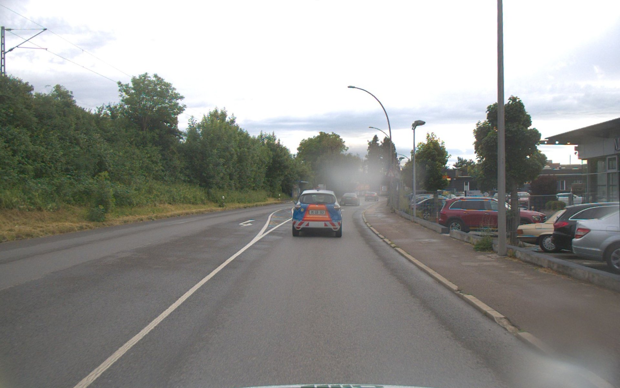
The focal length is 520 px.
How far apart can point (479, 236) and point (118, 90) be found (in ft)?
98.1

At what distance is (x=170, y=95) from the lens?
122 ft

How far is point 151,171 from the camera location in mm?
33640

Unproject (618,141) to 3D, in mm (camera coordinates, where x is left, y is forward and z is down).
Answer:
(-17166, 29540, -2668)

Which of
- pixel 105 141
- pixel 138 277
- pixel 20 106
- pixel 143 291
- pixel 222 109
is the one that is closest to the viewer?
pixel 143 291

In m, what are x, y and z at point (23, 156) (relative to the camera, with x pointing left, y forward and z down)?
(11.47, 20.49, -1.27)

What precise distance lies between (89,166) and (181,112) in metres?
13.2

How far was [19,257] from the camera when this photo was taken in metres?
10.9

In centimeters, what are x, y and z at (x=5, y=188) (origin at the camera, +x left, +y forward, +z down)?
(1068, 1797, -8)

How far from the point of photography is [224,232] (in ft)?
59.3

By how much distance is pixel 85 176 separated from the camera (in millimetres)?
24090

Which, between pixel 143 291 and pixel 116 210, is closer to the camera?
pixel 143 291

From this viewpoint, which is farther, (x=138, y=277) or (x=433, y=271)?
(x=433, y=271)

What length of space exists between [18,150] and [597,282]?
2011 cm

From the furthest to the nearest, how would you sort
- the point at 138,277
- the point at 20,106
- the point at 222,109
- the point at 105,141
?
the point at 222,109, the point at 105,141, the point at 20,106, the point at 138,277

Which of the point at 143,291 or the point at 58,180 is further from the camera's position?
the point at 58,180

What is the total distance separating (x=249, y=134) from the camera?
5733cm

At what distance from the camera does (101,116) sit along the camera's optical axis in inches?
1168

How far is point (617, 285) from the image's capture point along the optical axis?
25.3ft

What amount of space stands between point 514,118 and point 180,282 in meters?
14.2

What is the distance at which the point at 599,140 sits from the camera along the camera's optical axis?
31.9m

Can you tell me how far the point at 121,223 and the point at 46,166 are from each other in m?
4.02

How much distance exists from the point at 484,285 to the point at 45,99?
21286mm
